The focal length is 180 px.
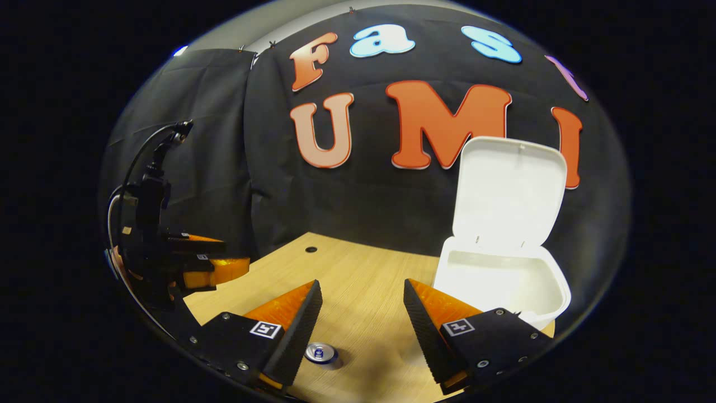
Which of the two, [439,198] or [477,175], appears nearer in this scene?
[477,175]

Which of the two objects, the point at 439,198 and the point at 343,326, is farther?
the point at 439,198

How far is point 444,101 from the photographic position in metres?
0.383

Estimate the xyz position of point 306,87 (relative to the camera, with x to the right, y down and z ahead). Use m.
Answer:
(-0.214, -0.543, 0.545)

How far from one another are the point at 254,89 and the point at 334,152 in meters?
0.560

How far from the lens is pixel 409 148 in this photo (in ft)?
1.662

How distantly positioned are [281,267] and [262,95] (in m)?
0.851

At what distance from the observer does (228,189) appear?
0.592m

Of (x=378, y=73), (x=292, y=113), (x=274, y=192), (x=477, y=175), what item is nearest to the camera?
(x=477, y=175)

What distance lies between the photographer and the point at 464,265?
0.285 metres

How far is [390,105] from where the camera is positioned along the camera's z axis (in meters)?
0.463

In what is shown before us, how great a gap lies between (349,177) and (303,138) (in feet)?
0.915

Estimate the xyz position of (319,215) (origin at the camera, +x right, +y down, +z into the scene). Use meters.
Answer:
(-0.193, 0.048, 0.842)

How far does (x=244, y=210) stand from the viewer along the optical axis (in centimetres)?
66.9

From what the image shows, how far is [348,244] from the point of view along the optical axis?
2.581 feet

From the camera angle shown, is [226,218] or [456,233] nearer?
[456,233]

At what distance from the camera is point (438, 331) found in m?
0.063

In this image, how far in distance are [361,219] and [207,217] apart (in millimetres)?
686

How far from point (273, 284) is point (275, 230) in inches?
14.70

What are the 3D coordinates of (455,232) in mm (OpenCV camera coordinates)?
(173, 53, 291)

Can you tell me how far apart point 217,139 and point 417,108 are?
73.5 centimetres

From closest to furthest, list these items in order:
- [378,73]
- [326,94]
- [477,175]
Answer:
[477,175], [378,73], [326,94]

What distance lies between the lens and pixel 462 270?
291 millimetres
